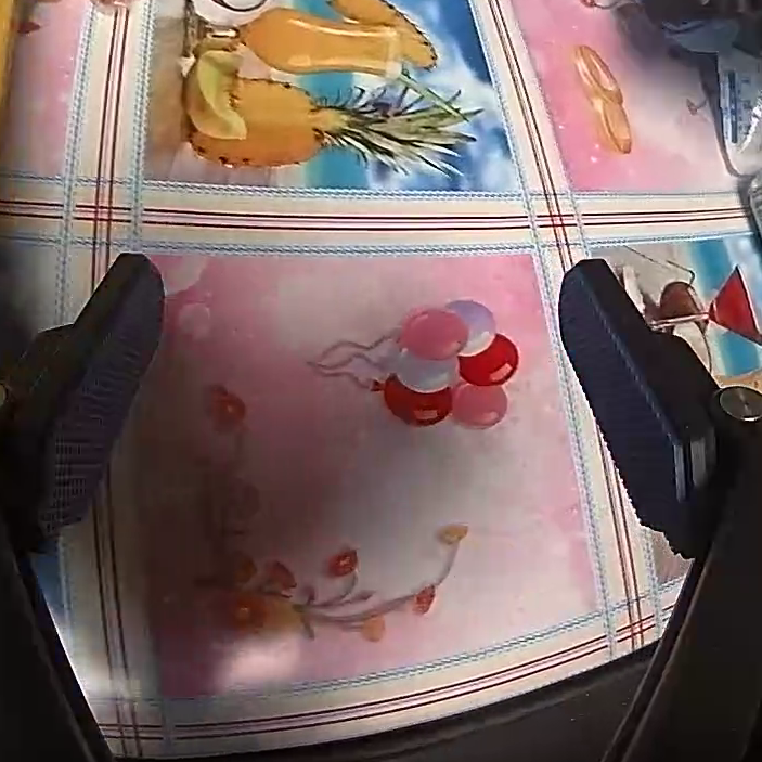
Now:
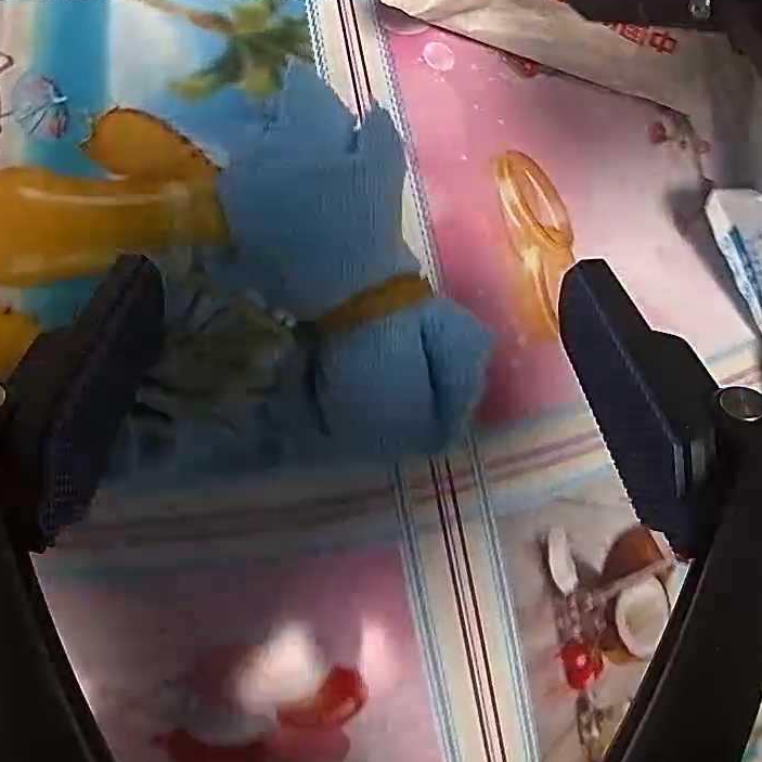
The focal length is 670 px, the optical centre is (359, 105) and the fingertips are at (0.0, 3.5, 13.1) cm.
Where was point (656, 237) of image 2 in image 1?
[676, 112]
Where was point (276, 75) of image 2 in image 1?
out of view
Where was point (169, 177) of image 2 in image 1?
[384, 25]
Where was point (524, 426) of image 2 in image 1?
[603, 196]
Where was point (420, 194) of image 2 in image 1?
[530, 59]
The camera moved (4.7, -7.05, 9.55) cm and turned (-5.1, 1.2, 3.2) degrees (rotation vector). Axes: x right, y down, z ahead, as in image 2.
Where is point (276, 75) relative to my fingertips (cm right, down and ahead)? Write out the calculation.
Match in image 1: out of view, so can't triangulate
Depth ~ 17.6 cm
Right of the camera = (x - centre x) * depth / focal length = (276 - 359) * 17.6 / 670 = -2.2 cm
Down from the camera = (y - centre y) * depth / focal length = (75 - 105) * 17.6 / 670 = -0.8 cm
Offset = (right, down, depth) - fingertips = (-2.2, -0.8, 17.6) - (0.0, 3.5, 13.1) = (-2.2, -4.3, 4.5) cm
Between the fingers? no
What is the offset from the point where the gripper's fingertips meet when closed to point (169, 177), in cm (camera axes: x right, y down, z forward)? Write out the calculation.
Match in image 1: (384, 25)
Lens distortion: small
Without the rotation = (384, 25) rotated by (5.1, -1.2, -3.2) degrees = (364, -37)
Parallax in y = -37 - 177 = -214 px
Pixels from centre = -37 - 105 = -142 px
Depth = (focal length * move down - pixels from centre * move ahead) / parallax = (670 * (-7.05) - (-142) * 9.55) / (-214) = (-4723.5 - (-1356.1)) / (-214) = -3367.4 / (-214) = 15.7 cm
Right of the camera = (x - centre x) * depth / focal length = (169 - 359) * 15.7 / 670 = -4.5 cm
Down from the camera = (y - centre y) * depth / focal length = (177 - 105) * 15.7 / 670 = 1.7 cm
Offset = (right, down, depth) - fingertips = (-4.5, 1.7, 15.7) - (0.0, 3.5, 13.1) = (-4.5, -1.8, 2.6) cm
Between the fingers? no
